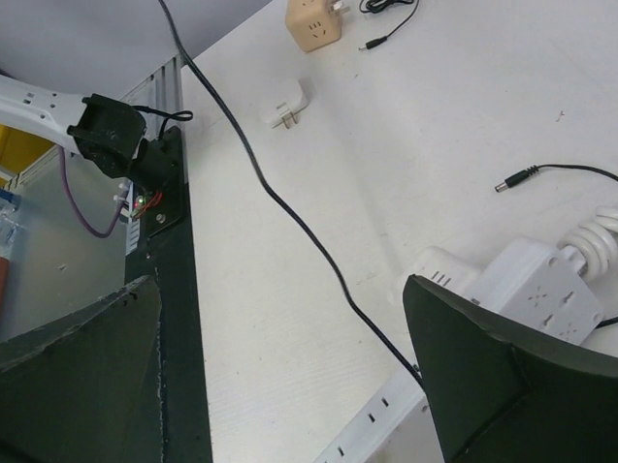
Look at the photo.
The z-distance from the camera to the surface at x=238, y=183 is 53.6 cm.
The difference in camera distance, the surface at x=616, y=206 minus the surface at x=113, y=431, is 18.5 cm.
The estimated depth of the surface at x=400, y=273 from the camera is 37.6 cm.
The surface at x=400, y=273 lies at a distance from the surface at x=62, y=20 of about 71.7 cm.
Along the camera's viewing axis, the surface at x=62, y=20 is 68.8 cm out.
The camera's distance to the surface at x=314, y=336 comes out to 39.1 cm.
The distance from the camera to the surface at x=405, y=337 is 35.0 cm.
